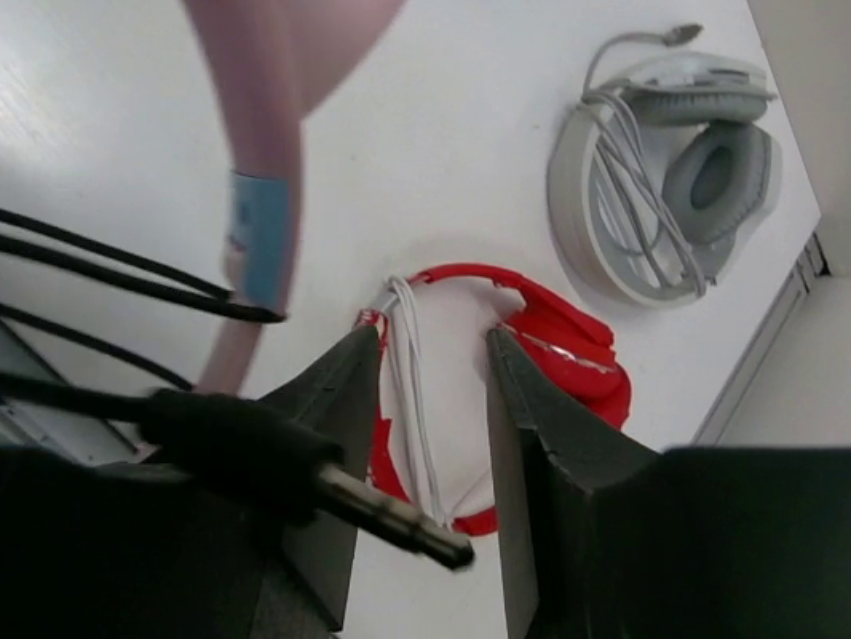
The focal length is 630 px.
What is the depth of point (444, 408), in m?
0.43
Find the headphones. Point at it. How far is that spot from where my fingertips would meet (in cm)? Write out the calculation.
Where the fingertips would meet: at (429, 341), depth ≈ 14.9 cm
Headphones: at (620, 226), depth ≈ 53.4 cm
Ahead = object depth - fingertip depth = 53.4 - 14.9 = 38.5 cm
Right of the fingertips ≈ 14.7 cm
Down from the fingertips ≈ -4.9 cm
Total distance = √(ahead² + right² + down²) = √(38.5² + 14.7² + (-4.9)²) = 41.5 cm
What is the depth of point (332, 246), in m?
0.38
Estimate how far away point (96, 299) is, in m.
0.30
